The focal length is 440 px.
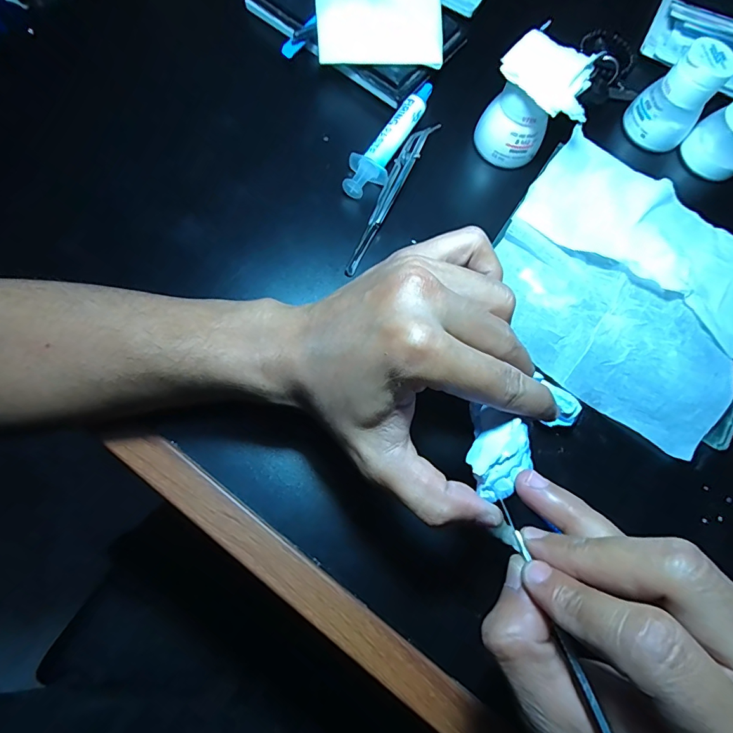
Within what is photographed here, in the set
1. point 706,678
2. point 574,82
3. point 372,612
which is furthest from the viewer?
point 574,82

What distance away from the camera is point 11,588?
43.5cm

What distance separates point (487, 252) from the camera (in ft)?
0.70

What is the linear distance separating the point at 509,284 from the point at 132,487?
18.47 inches

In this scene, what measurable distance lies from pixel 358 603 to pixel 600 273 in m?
0.26

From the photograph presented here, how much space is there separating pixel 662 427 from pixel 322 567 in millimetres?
235

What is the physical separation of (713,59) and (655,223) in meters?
0.12

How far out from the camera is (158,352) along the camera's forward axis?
20.7 cm

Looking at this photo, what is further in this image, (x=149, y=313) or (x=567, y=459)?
(x=567, y=459)

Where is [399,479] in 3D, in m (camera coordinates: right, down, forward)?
(0.015, 0.049, 0.192)

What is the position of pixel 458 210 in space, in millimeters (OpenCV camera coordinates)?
(80, -135, 381)

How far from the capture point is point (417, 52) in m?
0.33

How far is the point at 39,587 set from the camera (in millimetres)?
456

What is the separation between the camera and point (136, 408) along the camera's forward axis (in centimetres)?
23.4

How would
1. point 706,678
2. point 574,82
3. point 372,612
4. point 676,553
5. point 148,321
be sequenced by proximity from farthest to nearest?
point 574,82 > point 372,612 > point 148,321 > point 676,553 > point 706,678

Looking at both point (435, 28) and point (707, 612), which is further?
point (435, 28)

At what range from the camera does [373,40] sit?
0.32 meters

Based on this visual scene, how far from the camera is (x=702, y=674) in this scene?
117mm

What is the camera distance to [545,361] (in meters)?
0.29

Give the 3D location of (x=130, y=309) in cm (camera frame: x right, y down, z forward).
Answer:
(-11.5, -2.8, 21.5)

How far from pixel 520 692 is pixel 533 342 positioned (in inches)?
7.73

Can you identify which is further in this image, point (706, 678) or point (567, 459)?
point (567, 459)

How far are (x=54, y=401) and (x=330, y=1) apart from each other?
0.34 metres
